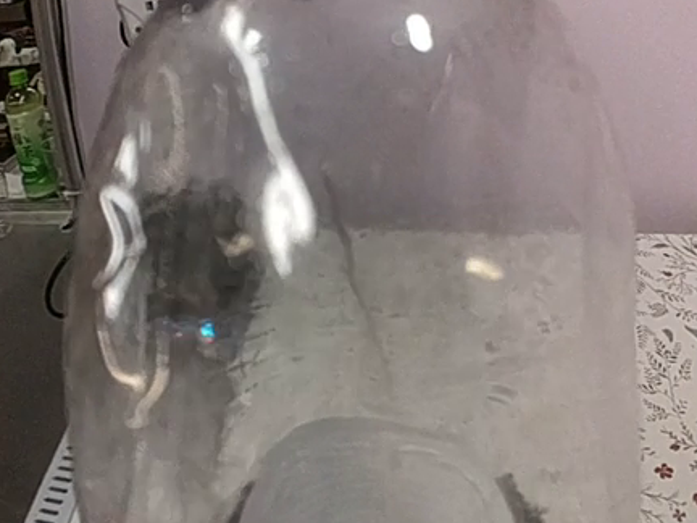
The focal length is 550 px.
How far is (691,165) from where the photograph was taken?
705 millimetres

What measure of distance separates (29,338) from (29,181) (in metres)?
0.366

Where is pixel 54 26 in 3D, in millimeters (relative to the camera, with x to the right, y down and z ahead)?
(-395, -304, 613)

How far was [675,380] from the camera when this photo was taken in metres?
0.476

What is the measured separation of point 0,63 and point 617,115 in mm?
1223

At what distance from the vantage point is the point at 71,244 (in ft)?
2.283

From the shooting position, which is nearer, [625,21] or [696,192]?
[625,21]

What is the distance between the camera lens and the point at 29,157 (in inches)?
30.15

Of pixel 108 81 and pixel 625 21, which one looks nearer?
pixel 625 21

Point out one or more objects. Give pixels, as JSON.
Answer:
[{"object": "bottle", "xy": [370, 260]}]

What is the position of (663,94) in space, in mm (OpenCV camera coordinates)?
(435, -226, 648)

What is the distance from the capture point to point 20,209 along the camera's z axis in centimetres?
76.7

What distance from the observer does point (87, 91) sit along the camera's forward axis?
0.686 m

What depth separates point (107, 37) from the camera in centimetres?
64.4

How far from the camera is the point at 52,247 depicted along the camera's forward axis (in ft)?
2.249

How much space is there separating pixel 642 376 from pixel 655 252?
254 mm

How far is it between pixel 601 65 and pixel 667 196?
0.244m
